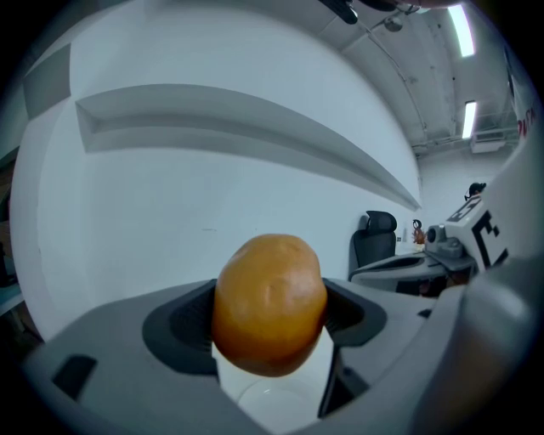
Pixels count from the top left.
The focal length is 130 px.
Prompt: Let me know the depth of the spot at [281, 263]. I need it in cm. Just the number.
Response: 8.3

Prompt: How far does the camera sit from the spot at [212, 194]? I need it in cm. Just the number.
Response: 42.3

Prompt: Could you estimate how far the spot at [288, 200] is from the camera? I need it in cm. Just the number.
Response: 55.3

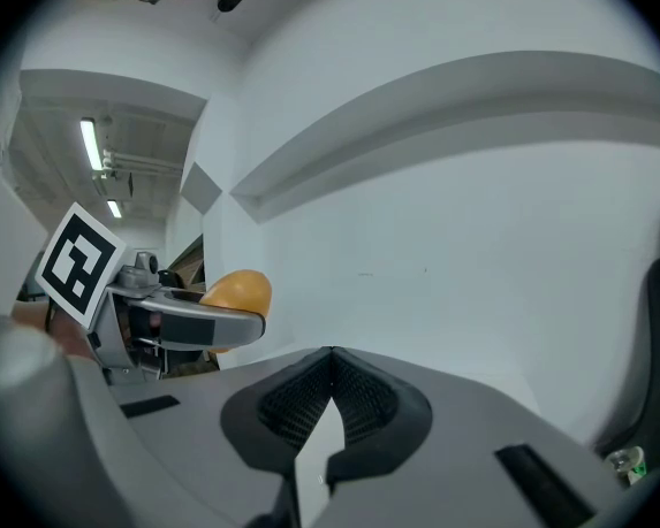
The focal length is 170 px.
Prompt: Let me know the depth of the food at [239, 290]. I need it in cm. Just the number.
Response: 13.7

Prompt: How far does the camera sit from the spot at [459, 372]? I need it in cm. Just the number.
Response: 34.4

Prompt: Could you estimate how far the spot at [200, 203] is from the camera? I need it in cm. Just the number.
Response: 87.2

